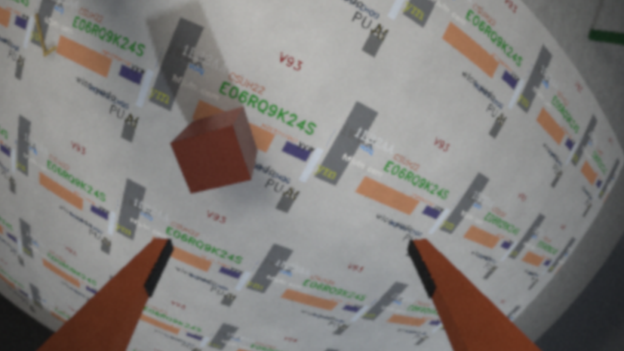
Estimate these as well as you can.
From the fingertips, how far forward (along the gripper axis) is the hex key?
[A] 161 mm
[B] 248 mm
Answer: [A] 161 mm
From the fingertips, how far forward (along the gripper axis) is the block?
[A] 103 mm
[B] 72 mm
Answer: [A] 103 mm
From the fingertips, how far forward (along the gripper axis) is the spot at pixel (97, 80)?
[A] 165 mm
[B] 109 mm
Answer: [A] 165 mm
From the fingertips, how far forward (along the gripper axis) is the spot at pixel (221, 246)?
[A] 164 mm
[B] 101 mm
[C] 265 mm
[D] 429 mm
Answer: [A] 164 mm
From the fingertips, how far forward (along the gripper axis) is the spot at pixel (86, 234)?
[A] 81 mm
[B] 158 mm
Answer: [B] 158 mm
Should the end effector go left or right so it's aligned with the block?
[A] right
[B] left
Answer: [B] left
In the wrist camera image, does the gripper need to move up or down to point straight at the hex key?
[A] up
[B] down
Answer: [A] up
Camera view: the hex key left or right of the gripper?
[A] left
[B] right
Answer: [A] left
